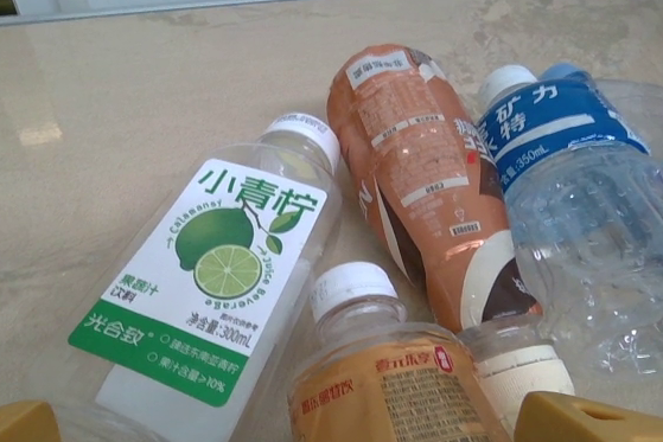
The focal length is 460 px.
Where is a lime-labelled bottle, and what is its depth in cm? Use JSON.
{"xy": [153, 379], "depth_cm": 12.8}
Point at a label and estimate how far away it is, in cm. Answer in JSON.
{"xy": [182, 315], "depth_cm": 14.2}
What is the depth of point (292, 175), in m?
0.186
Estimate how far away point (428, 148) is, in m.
0.179
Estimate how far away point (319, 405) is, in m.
0.123
